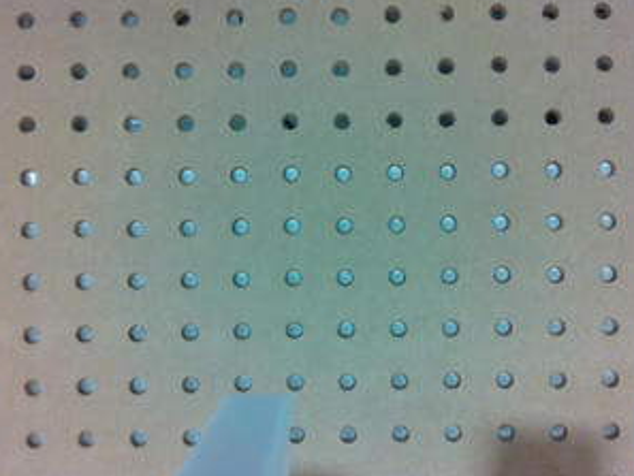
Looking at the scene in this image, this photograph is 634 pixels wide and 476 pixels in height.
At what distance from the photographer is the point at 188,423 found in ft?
1.055

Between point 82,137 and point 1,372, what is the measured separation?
0.397 feet

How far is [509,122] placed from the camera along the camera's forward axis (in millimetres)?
318

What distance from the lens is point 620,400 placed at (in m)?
0.318

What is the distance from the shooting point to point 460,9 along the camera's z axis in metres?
0.318

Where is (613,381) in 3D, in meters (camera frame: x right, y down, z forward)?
(0.144, 0.069, 0.320)

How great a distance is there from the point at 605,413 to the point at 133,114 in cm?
27.1

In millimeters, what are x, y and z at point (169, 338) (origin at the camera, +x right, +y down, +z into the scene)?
(-72, 49, 322)

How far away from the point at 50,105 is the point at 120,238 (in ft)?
0.239

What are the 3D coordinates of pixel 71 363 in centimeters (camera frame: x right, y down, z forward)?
(-12.0, 6.1, 32.3)

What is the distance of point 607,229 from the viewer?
318 mm

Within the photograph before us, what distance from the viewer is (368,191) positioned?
0.320m

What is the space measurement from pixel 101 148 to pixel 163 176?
0.108ft

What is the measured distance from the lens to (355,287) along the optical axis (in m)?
0.320

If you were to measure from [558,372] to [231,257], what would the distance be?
16.8 centimetres

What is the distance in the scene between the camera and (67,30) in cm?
32.2

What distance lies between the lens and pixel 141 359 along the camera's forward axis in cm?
32.2

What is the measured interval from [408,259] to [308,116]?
0.280ft
